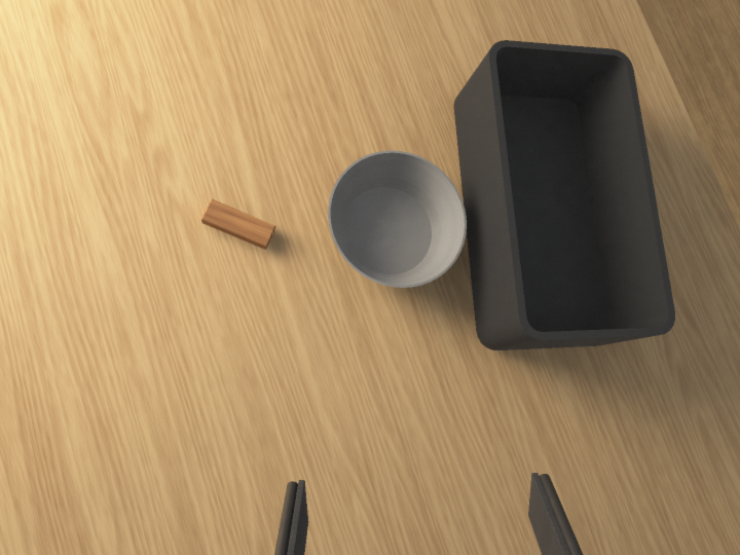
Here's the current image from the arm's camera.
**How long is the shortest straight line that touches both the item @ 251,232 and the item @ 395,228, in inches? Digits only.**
1.8

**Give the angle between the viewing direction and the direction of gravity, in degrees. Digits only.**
18

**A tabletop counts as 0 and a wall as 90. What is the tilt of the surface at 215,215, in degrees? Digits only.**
0

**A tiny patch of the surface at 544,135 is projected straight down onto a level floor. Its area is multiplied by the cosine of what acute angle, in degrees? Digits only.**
0

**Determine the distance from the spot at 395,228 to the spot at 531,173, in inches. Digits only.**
5.6

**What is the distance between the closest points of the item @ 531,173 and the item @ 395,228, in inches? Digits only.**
0.6

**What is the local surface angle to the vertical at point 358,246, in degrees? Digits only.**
90

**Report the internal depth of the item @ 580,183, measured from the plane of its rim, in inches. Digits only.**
2.9

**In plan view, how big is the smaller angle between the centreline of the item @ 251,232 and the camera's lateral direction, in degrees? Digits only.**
20

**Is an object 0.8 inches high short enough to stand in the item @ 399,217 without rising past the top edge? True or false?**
True

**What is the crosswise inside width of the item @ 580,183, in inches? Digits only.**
4.7

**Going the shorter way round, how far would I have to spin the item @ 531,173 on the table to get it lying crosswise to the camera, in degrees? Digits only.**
86

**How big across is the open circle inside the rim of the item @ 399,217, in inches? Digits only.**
4.3

